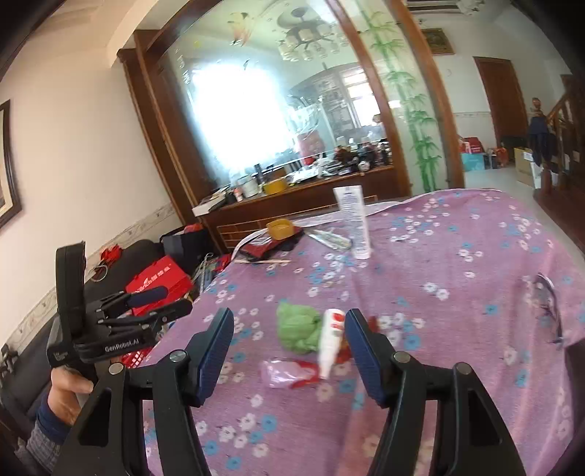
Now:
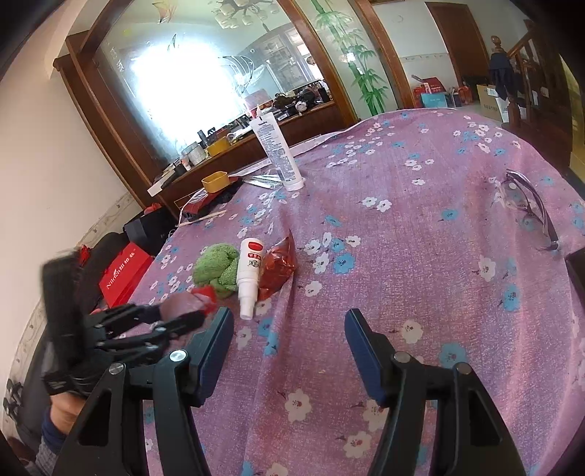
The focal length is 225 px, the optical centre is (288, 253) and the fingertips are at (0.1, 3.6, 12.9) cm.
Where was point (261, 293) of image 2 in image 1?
[339, 357]
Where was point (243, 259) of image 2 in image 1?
[327, 327]
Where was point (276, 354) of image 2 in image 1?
[362, 409]
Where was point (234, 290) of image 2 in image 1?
[315, 350]
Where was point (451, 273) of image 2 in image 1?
[486, 358]
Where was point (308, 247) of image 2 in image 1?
[380, 321]
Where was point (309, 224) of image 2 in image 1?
[379, 299]
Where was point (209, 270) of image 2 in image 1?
[298, 332]
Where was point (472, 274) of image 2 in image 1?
[500, 360]
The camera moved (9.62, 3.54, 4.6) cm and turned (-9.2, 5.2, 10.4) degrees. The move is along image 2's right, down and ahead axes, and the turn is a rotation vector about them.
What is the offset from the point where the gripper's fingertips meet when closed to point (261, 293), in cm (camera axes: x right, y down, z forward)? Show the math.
Same point in image 1: (339, 357)
Lens distortion: too large to triangulate
Estimated depth ~ 24.9 cm
Right of the camera ~ -3.1 cm
Down from the camera ~ 4.6 cm
Offset = (right, down, depth) - fingertips = (-3.1, 4.6, 24.9) - (0.1, 3.6, 12.9) = (-3.2, 1.0, 12.0) cm
Between the fingers? no
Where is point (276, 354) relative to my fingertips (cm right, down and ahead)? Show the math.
Same point in image 1: (362, 409)
Lens distortion: too large to triangulate
Estimated depth ~ 17.3 cm
Right of the camera ~ -1.0 cm
Down from the camera ~ 8.4 cm
Offset = (right, down, depth) - fingertips = (-1.0, 8.4, 17.3) - (0.1, 3.6, 12.9) = (-1.1, 4.8, 4.4) cm
Between the fingers? no
